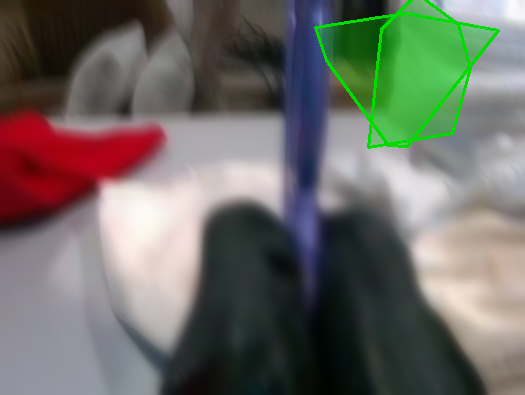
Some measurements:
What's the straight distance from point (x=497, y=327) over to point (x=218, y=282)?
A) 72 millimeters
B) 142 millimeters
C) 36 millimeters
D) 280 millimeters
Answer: B
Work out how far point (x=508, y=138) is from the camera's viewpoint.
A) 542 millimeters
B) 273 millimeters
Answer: B
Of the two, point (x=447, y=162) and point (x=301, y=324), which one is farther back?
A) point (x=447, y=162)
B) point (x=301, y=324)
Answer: A
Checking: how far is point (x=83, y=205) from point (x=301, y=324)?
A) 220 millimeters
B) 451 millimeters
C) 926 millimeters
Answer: B
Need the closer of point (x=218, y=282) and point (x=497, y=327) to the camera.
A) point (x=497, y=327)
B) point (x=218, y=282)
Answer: B
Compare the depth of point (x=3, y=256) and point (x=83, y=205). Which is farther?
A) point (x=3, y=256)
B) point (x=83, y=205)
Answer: B
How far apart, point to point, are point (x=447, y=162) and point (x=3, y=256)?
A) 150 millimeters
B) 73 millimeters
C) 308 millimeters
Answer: C
